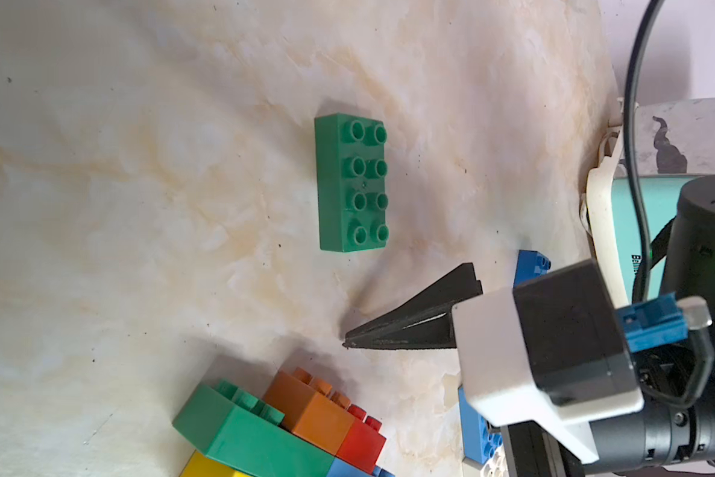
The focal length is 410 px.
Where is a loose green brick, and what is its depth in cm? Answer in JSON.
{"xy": [351, 182], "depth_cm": 20.1}
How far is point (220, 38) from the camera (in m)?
0.164
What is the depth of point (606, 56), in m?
0.552
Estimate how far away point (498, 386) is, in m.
0.108
